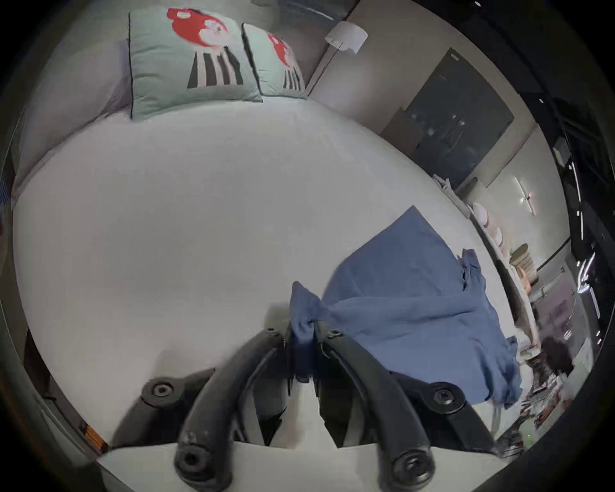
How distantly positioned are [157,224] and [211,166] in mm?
106

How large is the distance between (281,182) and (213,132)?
0.166m

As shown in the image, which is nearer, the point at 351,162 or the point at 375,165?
the point at 351,162

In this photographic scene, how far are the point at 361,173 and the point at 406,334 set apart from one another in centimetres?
32.5

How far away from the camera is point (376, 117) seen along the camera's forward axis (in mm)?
2017

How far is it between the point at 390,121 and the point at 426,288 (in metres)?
1.869

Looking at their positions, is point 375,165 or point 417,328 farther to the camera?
point 375,165

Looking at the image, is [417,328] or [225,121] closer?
[417,328]

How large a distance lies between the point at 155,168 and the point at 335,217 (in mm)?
237

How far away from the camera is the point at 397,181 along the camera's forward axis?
0.471m

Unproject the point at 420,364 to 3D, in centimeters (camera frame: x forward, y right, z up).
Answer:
(15.6, 13.2, -13.9)

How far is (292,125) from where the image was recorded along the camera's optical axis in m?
0.395

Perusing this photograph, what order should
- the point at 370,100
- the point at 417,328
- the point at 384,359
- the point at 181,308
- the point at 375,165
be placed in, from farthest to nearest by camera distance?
the point at 370,100
the point at 375,165
the point at 417,328
the point at 384,359
the point at 181,308

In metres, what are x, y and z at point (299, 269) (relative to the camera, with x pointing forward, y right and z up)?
(0.164, -0.008, -0.022)

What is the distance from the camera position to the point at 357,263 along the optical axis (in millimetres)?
201

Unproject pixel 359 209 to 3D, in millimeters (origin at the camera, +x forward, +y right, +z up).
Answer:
(266, 78, 55)

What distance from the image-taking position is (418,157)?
87.43 inches

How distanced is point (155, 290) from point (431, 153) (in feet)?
10.341

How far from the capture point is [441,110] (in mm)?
1610

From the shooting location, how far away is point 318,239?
0.638 feet

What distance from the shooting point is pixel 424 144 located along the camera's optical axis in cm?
206.1

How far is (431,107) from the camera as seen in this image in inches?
64.65

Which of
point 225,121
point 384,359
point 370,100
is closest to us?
point 384,359
